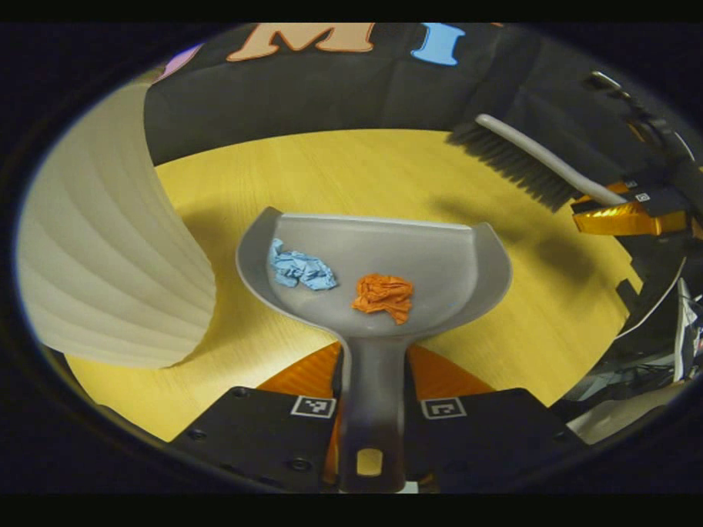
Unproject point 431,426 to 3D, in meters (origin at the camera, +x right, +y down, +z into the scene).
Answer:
(0.022, 0.057, 0.056)

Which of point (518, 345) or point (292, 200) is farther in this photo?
point (292, 200)

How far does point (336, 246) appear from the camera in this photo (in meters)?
0.210

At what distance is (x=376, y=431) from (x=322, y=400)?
0.116 ft

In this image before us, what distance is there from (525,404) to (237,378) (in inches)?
6.84

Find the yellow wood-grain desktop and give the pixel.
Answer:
(364,174)

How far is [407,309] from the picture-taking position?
16.7cm

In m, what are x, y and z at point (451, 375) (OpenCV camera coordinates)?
(0.045, 0.060, 0.095)

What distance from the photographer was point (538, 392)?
0.449ft

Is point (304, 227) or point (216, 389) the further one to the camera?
point (304, 227)

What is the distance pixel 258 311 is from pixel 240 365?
0.170 feet

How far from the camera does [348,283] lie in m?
0.188

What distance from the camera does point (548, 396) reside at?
0.434 ft

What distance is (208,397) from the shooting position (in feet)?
0.432

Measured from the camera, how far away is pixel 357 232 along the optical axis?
0.219 meters

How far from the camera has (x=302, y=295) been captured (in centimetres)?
17.8

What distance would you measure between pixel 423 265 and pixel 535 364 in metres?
0.152

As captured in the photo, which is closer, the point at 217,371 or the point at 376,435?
the point at 376,435
